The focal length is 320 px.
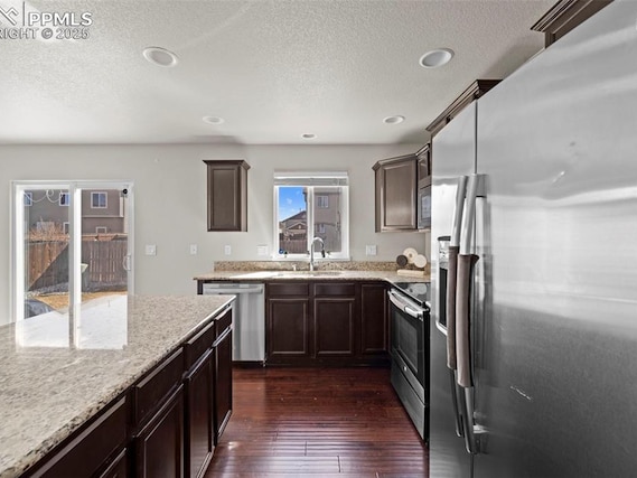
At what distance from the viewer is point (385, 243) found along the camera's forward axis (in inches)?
158

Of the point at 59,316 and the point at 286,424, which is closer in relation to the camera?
the point at 59,316

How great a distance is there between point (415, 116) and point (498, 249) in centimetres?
255

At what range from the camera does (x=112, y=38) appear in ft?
5.98

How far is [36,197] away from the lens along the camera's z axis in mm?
3948

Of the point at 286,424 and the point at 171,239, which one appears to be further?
the point at 171,239

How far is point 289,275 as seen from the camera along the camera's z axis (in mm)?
3356

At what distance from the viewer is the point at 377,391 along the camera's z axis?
108 inches

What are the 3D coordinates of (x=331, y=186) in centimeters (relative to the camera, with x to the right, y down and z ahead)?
(16, -67, 401)

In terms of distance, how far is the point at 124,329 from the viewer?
134 centimetres

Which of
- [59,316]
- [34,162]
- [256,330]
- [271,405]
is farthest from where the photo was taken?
[34,162]

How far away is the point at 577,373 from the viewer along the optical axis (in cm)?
66

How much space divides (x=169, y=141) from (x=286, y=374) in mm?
3003

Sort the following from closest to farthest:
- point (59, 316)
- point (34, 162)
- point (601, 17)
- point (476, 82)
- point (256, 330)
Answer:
point (601, 17) → point (59, 316) → point (476, 82) → point (256, 330) → point (34, 162)

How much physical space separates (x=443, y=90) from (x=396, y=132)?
103cm

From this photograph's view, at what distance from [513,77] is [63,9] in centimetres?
210

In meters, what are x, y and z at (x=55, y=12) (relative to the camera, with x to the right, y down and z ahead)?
(-1.37, -1.18, 1.61)

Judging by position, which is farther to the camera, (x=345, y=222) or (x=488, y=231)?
(x=345, y=222)

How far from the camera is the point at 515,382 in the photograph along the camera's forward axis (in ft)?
2.75

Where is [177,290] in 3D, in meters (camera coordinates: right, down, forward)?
(-1.78, 0.64, 3.93)

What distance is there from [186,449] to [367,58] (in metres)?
2.38

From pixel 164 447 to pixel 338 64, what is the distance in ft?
7.48

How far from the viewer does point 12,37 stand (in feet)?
5.97
